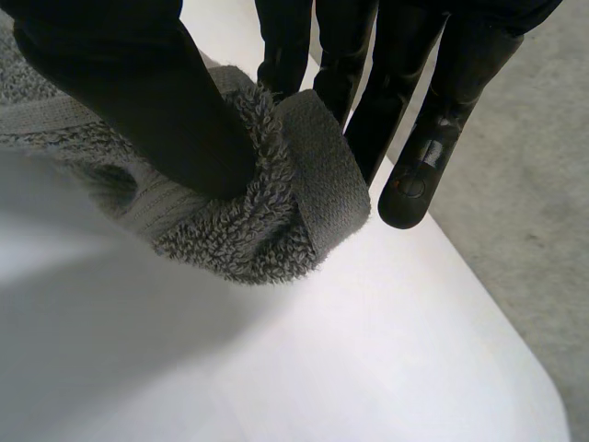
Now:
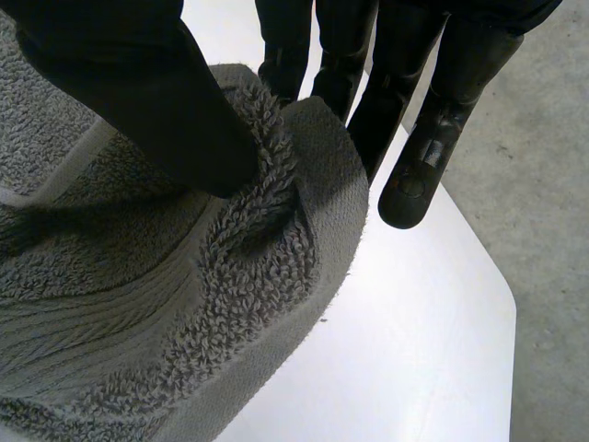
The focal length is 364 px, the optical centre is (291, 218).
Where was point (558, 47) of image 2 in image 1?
[579, 146]
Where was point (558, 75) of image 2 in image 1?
[582, 170]
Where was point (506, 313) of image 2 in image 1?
[556, 412]
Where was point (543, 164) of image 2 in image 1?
[575, 253]
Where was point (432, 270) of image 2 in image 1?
[485, 373]
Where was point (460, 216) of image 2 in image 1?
[493, 304]
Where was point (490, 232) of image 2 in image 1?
[525, 320]
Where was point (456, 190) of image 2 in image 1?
[487, 276]
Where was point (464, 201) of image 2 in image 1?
[495, 287]
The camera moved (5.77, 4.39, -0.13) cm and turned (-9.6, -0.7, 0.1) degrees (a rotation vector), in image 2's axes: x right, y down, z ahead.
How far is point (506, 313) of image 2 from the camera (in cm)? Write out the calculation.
Same point in image 1: (556, 412)
Lens distortion: small
With the camera's turn undone = (556, 412) rotated by (9.6, 0.7, -0.1) degrees = (544, 340)
Shift in x = 544 - 506 = 38 px
Pixels from centre = 544 - 291 = 253 px
Depth = (focal length * move right - pixels from centre * move ahead) / shift = (364 * 5.77 - 253 * (-0.13)) / 38 = (2100.28 - (-32.89)) / 38 = 2133.17 / 38 = 56.1 cm
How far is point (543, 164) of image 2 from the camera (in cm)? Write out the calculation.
Same point in image 1: (575, 253)
Lens distortion: small
With the camera's turn undone = (575, 253) rotated by (9.6, 0.7, -0.1) degrees = (582, 191)
Shift in x = 582 - 543 = 39 px
Pixels from centre = 582 - 291 = 291 px
Depth = (focal length * move right - pixels from centre * move ahead) / shift = (364 * 5.77 - 291 * (-0.13)) / 39 = (2100.28 - (-37.83)) / 39 = 2138.11 / 39 = 54.8 cm
